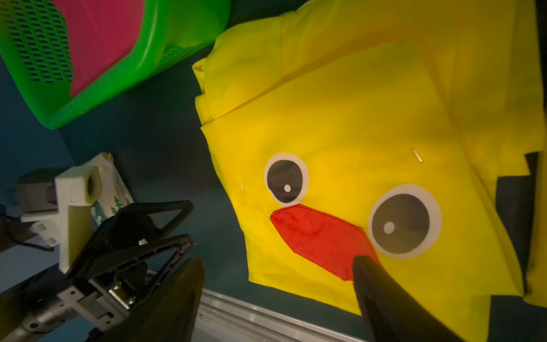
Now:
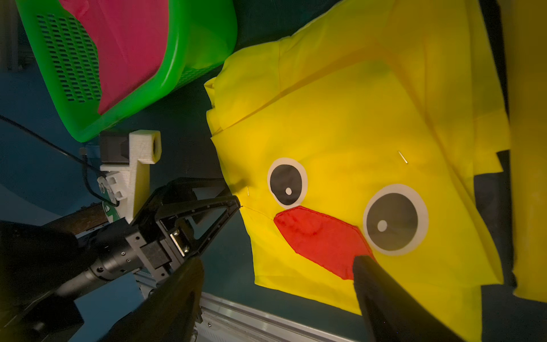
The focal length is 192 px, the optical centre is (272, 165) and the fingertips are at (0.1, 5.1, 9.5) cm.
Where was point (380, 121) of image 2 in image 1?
[395, 116]
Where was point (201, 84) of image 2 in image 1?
[189, 66]
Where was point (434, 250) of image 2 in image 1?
[446, 255]
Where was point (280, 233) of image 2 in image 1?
[277, 231]
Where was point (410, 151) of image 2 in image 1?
[426, 149]
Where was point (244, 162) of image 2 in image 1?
[239, 156]
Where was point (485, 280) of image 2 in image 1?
[500, 289]
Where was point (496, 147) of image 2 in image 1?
[526, 148]
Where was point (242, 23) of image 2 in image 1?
out of view
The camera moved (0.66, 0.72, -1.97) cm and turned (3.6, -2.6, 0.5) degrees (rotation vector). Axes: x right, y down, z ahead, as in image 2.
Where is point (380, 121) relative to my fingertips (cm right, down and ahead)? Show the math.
Same point in image 1: (395, 116)
Lens distortion: small
With the camera's turn undone = (395, 116) rotated by (-3.6, 2.6, -0.5) degrees = (405, 126)
Parallax in x = 405 − 380 = 25 px
Pixels from centre = 405 − 272 = 133 px
Depth = (focal length × move right − pixels from centre × move ahead) ÷ parallax = (192 × 0.66 − 133 × (-1.97)) ÷ 25 = (126.72 − (-262.01)) ÷ 25 = 388.73 ÷ 25 = 15.5 cm
Right of the camera ≈ 8.7 cm
Down from the camera ≈ -3.3 cm
Offset = (right, down, depth) − fingertips = (8.7, -3.3, 15.5) − (0.1, 5.1, 9.5) = (8.6, -8.4, 6.0) cm
Between the fingers? no
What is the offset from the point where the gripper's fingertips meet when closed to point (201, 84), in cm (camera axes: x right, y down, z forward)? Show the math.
Same point in image 1: (189, 66)
Lens distortion: small
With the camera's turn undone = (189, 66) rotated by (-3.6, 2.6, -0.5) degrees = (201, 83)
Parallax in y = 83 − 84 = -1 px, too small to triangulate
Estimated depth ≈ 26.2 cm
Right of the camera ≈ -9.7 cm
Down from the camera ≈ -10.3 cm
Offset = (right, down, depth) − fingertips = (-9.7, -10.3, 26.2) − (0.1, 5.1, 9.5) = (-9.8, -15.4, 16.7) cm
Between the fingers? no
